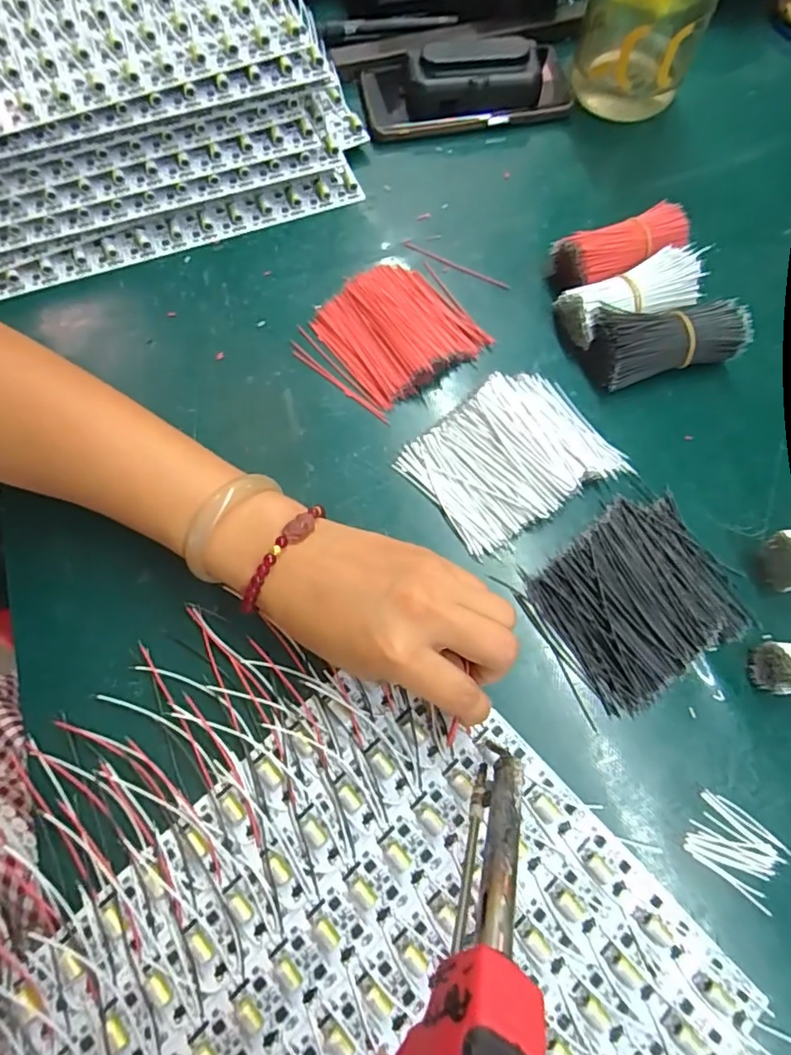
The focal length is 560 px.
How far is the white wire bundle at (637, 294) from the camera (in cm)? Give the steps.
Edges: (560, 325), (701, 263)
Real size: about 10.3 cm
Size in the image = sqrt((701 - 560)^2 + (325 - 263)^2) = 154 px
Distance from the camera = focal length * real size / size in the image = 560 * 10.3 / 154 = 37.5 cm
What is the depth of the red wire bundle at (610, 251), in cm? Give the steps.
Edges: (551, 270), (688, 222)
Real size: about 10.1 cm
Size in the image = sqrt((688 - 551)^2 + (270 - 222)^2) = 145 px
Distance from the camera = focal length * real size / size in the image = 560 * 10.1 / 145 = 39.0 cm
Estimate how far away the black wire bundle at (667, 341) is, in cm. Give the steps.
Edges: (586, 352), (751, 341)
Real size: about 10.7 cm
Size in the image = sqrt((751 - 586)^2 + (352 - 341)^2) = 165 px
Distance from the camera = focal length * real size / size in the image = 560 * 10.7 / 165 = 36.3 cm
